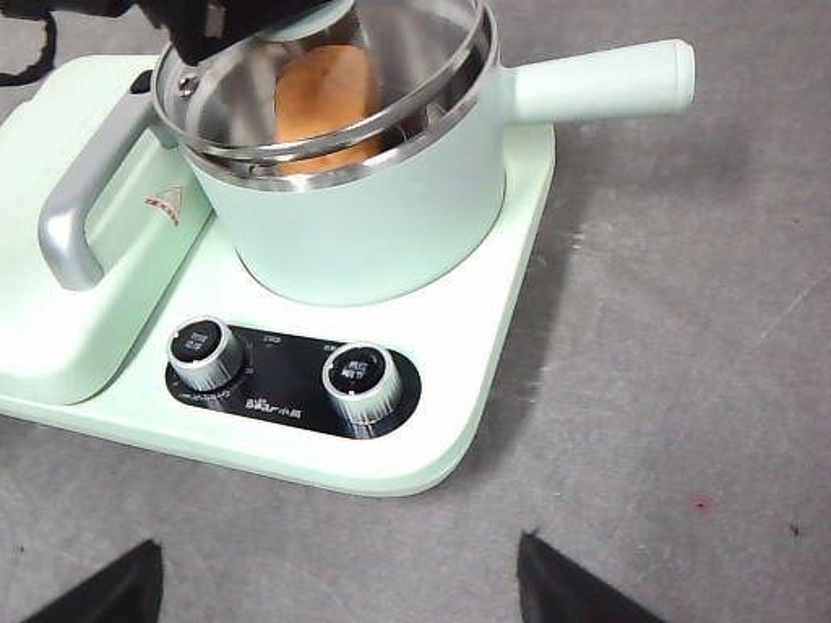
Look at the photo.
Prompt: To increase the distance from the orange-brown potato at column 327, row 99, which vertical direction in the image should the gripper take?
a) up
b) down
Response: b

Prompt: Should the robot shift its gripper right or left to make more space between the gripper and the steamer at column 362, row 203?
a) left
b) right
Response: a

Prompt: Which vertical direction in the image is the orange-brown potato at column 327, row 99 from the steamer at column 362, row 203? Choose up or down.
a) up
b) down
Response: a

